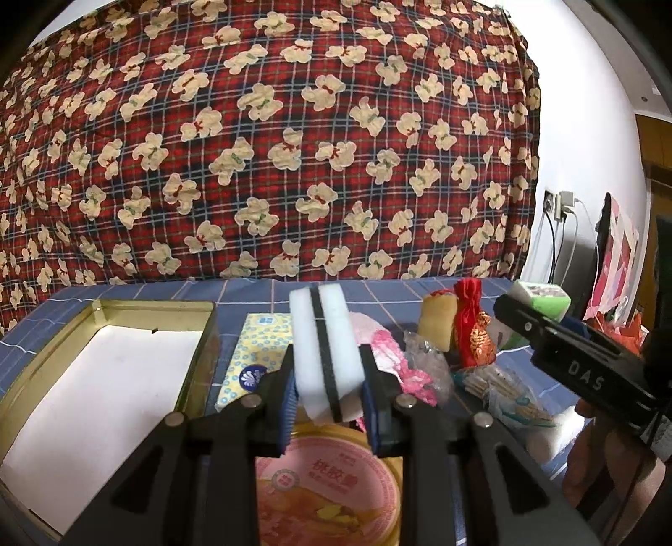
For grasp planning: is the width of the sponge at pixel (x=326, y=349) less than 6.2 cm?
Yes.
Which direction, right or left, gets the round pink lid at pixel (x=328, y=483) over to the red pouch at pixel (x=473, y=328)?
Right.
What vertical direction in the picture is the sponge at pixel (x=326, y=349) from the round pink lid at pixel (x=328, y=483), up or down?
Up.
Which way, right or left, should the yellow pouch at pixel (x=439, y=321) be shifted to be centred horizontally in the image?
Left.
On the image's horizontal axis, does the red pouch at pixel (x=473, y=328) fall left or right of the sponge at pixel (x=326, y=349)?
Right.
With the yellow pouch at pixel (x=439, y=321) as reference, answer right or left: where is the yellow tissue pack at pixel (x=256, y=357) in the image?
Left.
